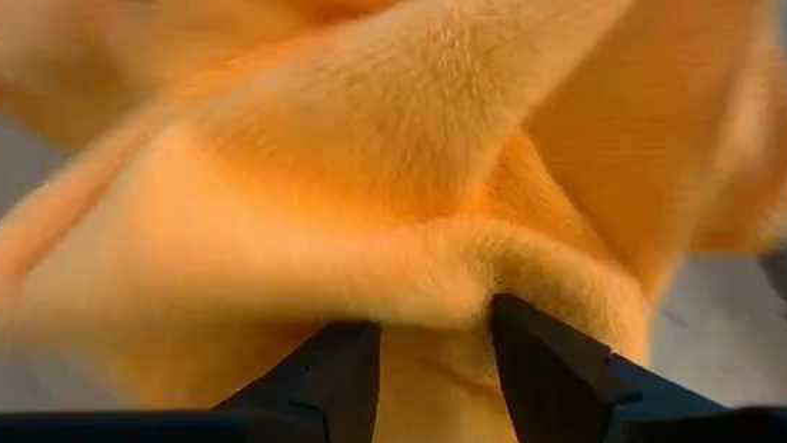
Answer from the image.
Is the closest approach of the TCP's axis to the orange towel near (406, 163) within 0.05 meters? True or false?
True.

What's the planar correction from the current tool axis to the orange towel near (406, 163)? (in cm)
Left 0.9 centimeters, up 3.5 centimeters.

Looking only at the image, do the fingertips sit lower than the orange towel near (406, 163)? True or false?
True.

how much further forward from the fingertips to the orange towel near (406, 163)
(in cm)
0.6 centimeters.

